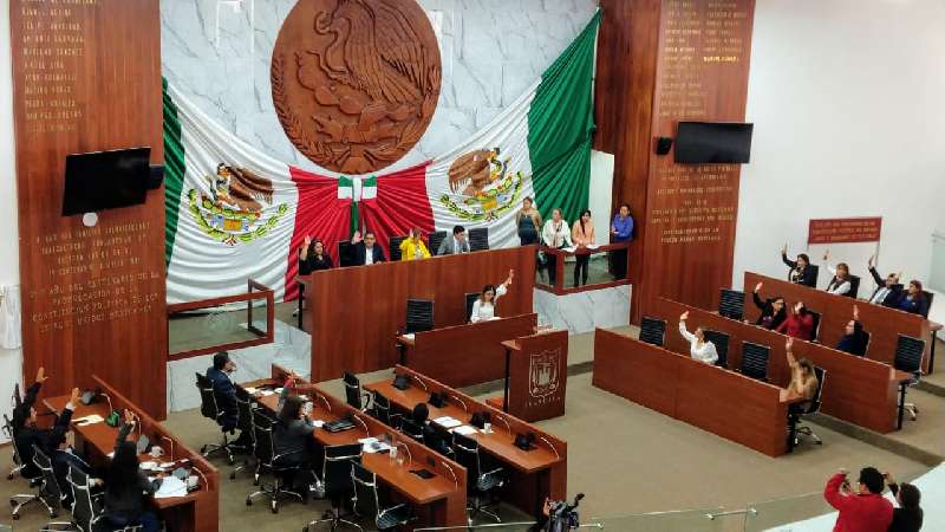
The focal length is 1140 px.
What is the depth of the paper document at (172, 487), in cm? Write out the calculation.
Edges: (153, 495), (188, 493)
Actual size ≈ 27.4 cm
Size in pixels = √((188 − 153)² + (495 − 493)²) = 35 px
Distance from the camera = focal length × actual size / size in pixels = 1140 × 27.4 / 35 = 892.5 cm
